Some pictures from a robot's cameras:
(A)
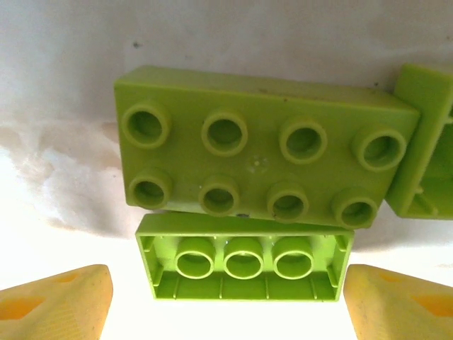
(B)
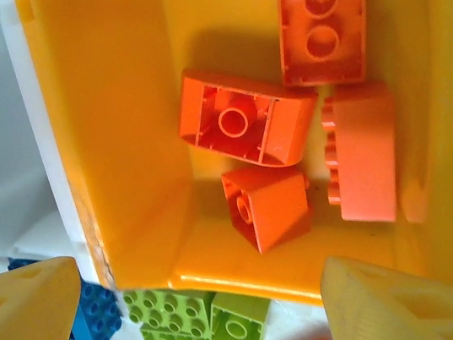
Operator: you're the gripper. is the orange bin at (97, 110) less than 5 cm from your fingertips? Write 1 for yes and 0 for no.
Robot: 0
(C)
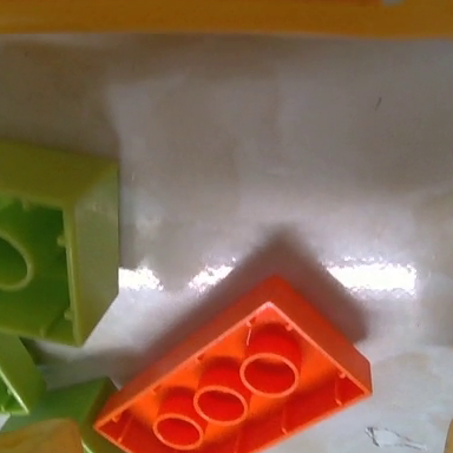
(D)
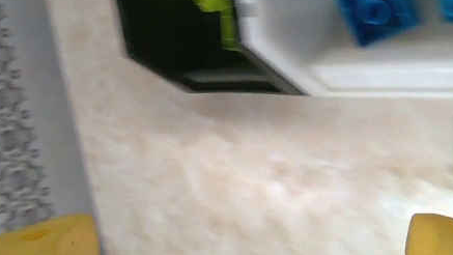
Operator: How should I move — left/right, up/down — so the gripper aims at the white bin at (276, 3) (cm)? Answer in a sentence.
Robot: In the wrist camera view, aligning the jaws with the white bin at (276, 3) takes a move of 1.3 cm to the right and 1.7 cm up.
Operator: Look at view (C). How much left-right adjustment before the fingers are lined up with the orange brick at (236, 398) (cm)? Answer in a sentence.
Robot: Compared with the fingertips, the orange brick at (236, 398) sits off to the side by 0.6 cm to the left.
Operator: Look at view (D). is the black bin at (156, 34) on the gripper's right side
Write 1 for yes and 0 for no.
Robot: 0
